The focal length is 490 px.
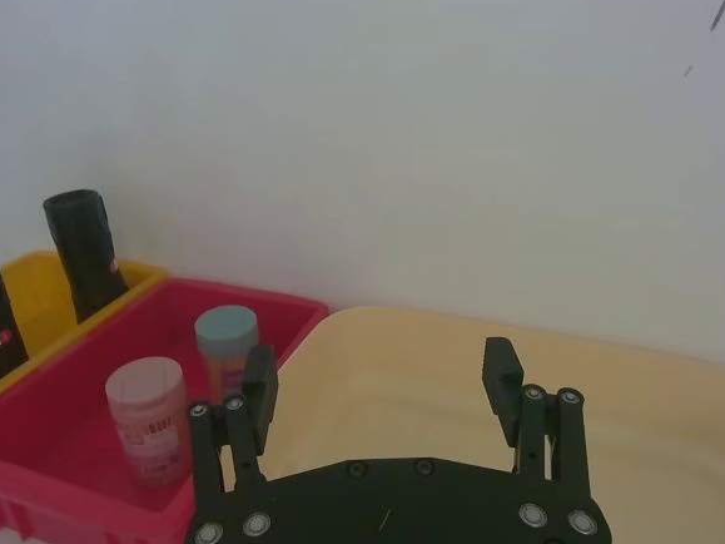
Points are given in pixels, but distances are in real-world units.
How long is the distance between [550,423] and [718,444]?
1.041ft

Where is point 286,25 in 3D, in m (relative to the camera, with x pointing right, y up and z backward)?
(-0.059, 0.189, -0.372)

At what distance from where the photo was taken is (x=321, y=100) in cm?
39.0

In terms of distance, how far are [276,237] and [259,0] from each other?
0.659 feet

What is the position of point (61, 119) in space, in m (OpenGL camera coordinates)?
(-0.310, 0.157, -0.499)

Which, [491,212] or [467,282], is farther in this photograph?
[467,282]

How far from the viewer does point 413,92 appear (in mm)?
359

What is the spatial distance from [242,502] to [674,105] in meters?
0.327

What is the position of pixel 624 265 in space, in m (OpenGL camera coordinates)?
(0.191, 0.005, -0.358)

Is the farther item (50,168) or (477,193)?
(50,168)

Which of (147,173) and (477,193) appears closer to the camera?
(477,193)

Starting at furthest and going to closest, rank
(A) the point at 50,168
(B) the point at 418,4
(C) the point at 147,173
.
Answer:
(A) the point at 50,168 > (C) the point at 147,173 > (B) the point at 418,4

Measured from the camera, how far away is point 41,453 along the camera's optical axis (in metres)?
0.370

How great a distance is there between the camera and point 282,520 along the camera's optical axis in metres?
0.104

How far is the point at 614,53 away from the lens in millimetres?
298

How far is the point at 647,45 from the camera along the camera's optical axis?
0.290m

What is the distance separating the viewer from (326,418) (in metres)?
0.412

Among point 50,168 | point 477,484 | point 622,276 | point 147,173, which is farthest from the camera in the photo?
point 50,168

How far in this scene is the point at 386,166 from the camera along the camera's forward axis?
394 mm

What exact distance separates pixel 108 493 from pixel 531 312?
0.348 metres

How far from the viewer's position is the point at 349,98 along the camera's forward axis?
38.0 cm

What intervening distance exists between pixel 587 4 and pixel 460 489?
0.300 meters

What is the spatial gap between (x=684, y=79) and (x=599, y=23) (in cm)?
6.1
